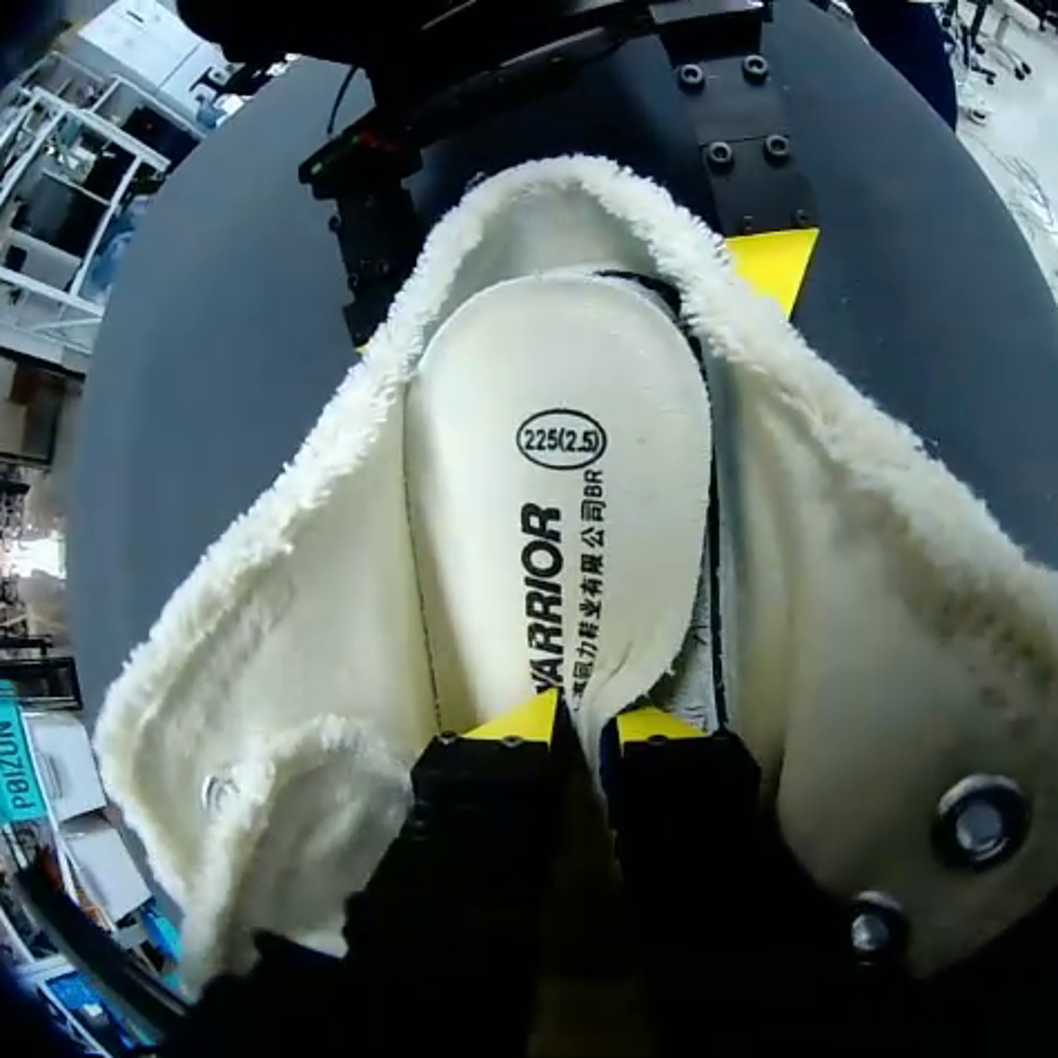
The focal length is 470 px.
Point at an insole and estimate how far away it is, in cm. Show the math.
Pixel: (555, 406)
Edges: (410, 511), (707, 511)
Span in the image = 707 − 410 = 297 px
Actual span ≈ 5.6 cm
Distance from the camera = focal length × actual span ÷ span in the image = 470 × 5.6 ÷ 297 = 8.9 cm
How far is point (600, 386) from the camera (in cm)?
8.1
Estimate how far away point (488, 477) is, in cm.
8.7
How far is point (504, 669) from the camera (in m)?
0.093
